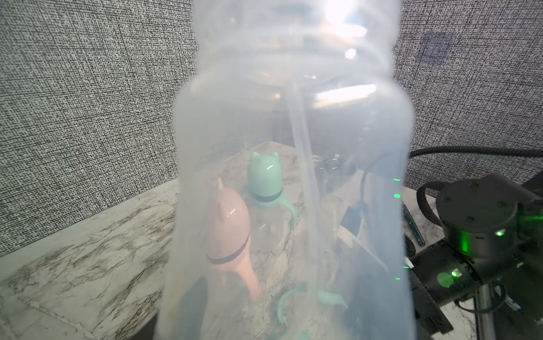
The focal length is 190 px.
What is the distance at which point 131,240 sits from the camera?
37.6 cm

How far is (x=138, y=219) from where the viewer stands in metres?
0.416

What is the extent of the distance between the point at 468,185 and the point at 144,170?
2.101 ft

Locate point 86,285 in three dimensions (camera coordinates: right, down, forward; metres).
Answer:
(-0.309, 0.169, 0.305)

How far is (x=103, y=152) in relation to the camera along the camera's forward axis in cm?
43.8

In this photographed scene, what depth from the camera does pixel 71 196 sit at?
1.353ft

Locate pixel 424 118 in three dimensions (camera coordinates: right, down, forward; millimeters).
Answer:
(423, -148, 547)

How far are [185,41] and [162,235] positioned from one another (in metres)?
0.452

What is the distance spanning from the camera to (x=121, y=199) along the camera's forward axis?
0.488m

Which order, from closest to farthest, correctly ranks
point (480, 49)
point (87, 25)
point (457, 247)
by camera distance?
point (457, 247) < point (87, 25) < point (480, 49)

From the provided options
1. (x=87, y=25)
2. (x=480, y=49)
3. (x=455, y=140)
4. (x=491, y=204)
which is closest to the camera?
(x=491, y=204)

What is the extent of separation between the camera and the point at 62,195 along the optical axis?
0.402 m

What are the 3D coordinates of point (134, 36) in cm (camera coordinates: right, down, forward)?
(-31.5, -28.1, 41.5)

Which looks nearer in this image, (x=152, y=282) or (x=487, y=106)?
(x=152, y=282)

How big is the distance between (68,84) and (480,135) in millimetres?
948

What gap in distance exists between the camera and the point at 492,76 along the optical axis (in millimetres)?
447

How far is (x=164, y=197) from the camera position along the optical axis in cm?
47.6

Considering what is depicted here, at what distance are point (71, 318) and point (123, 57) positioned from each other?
45.7cm

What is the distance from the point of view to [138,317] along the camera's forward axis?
27.3cm

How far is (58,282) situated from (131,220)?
134 mm

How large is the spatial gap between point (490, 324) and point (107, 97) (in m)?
0.800

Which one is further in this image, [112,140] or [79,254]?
[112,140]

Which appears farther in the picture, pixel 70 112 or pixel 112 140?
pixel 112 140
